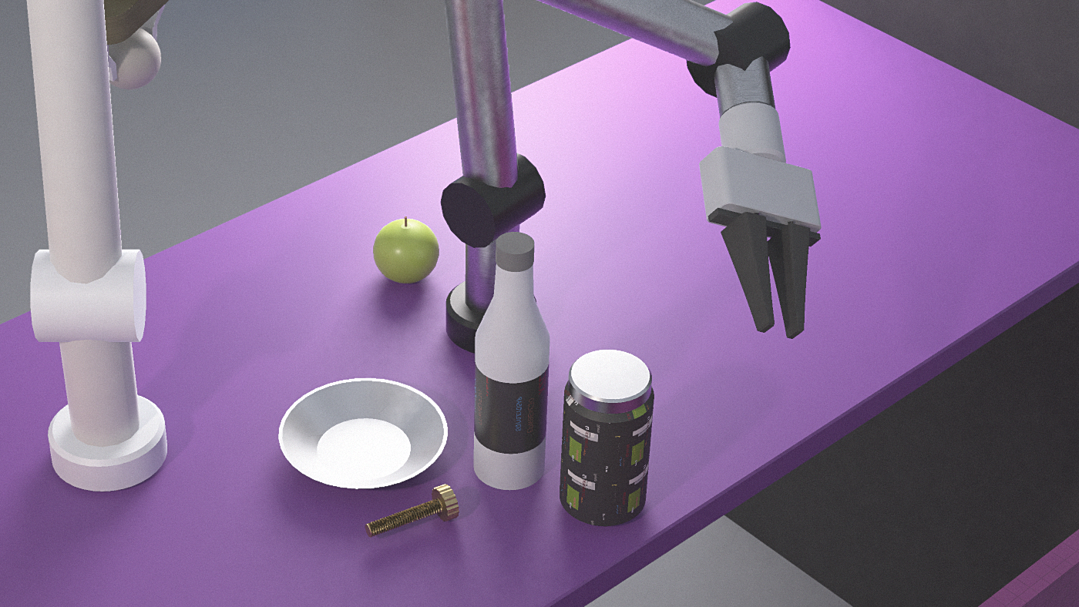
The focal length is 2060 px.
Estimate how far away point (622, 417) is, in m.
1.606
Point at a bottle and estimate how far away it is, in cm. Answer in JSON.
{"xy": [511, 373], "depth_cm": 163.5}
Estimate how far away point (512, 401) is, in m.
1.652
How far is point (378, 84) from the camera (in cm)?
385.9
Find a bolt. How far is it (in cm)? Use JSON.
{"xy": [438, 506], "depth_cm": 166.6}
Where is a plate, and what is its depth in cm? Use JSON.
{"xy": [363, 433], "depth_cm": 175.6}
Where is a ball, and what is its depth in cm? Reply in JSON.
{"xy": [136, 60], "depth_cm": 181.2}
